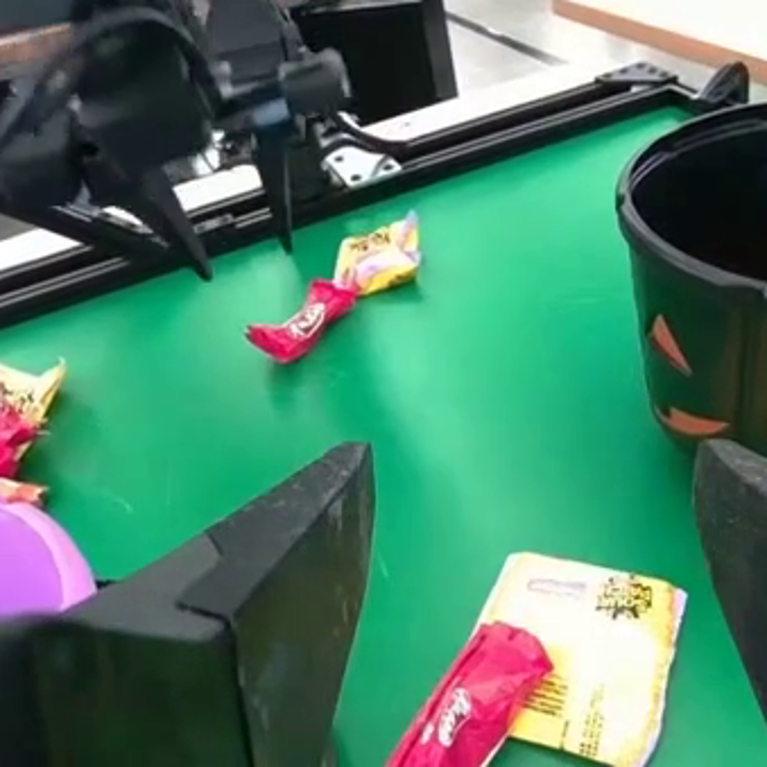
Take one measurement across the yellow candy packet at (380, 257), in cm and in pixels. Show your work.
Actual size ~ 6.6 cm
Edges: (333, 278), (416, 243)
Size in pixels = sqrt((416 - 333)**2 + (278 - 243)**2) = 90 px
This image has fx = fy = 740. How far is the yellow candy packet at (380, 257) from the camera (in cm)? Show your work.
Distance = focal length * actual size / size in pixels = 740 * 6.6 / 90 = 54.3 cm
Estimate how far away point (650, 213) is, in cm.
33.6
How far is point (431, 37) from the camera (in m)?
2.499
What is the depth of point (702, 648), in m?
0.287
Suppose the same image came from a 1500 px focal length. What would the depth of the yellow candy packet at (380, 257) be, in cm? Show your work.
Distance = focal length * actual size / size in pixels = 1500 * 6.6 / 90 = 110.0 cm
